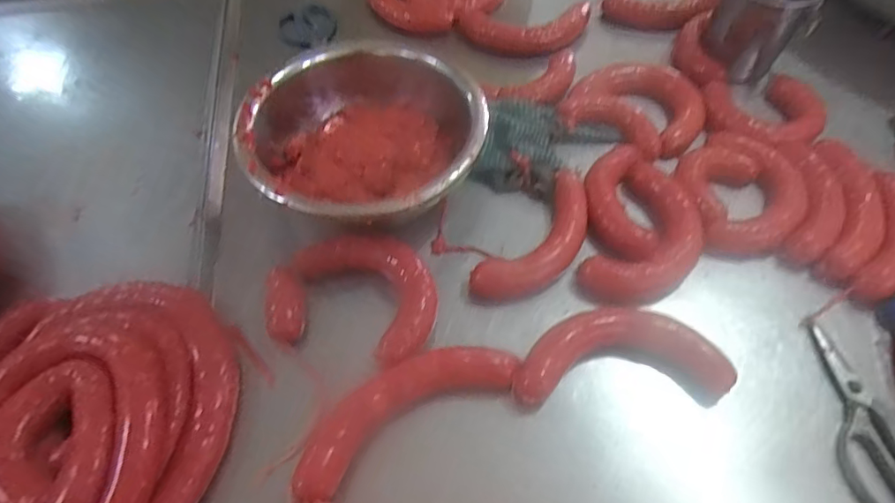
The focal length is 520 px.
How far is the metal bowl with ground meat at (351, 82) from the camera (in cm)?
63.0
